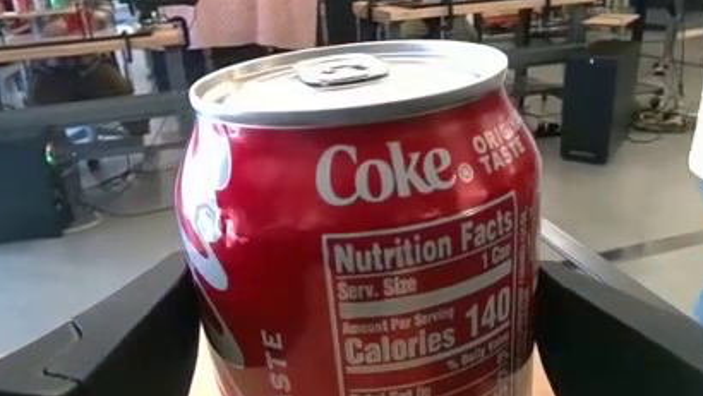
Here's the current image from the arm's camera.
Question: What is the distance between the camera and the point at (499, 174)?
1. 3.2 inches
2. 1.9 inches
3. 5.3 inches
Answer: 1

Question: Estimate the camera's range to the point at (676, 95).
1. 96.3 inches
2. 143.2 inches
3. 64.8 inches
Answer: 2

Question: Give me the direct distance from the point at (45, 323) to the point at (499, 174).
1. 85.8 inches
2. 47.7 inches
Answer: 1

